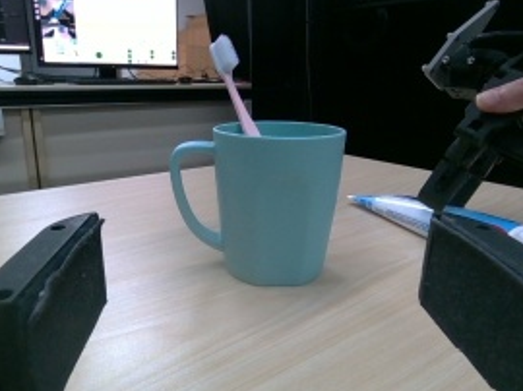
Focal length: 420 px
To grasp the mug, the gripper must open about 0.110 metres.
